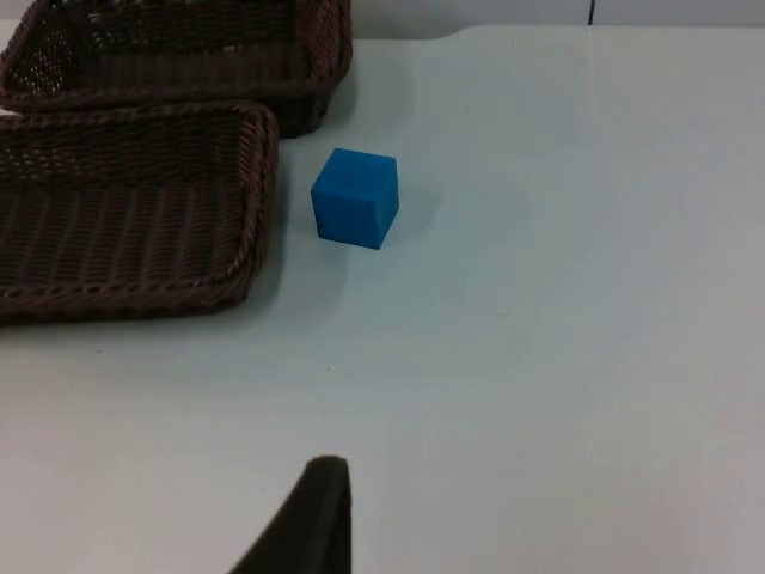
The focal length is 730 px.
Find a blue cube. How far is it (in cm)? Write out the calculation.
Position in the image: (355, 197)
Edges: (347, 243), (362, 152)
Size in pixels = √((362 - 347)² + (243 - 152)²) = 92 px
True size ≈ 6.7 cm
Distance from the camera = focal length × true size / size in pixels = 730 × 6.7 / 92 = 53.2 cm
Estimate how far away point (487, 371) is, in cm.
46.5
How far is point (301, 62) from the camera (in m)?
0.678
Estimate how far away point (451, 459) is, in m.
0.426
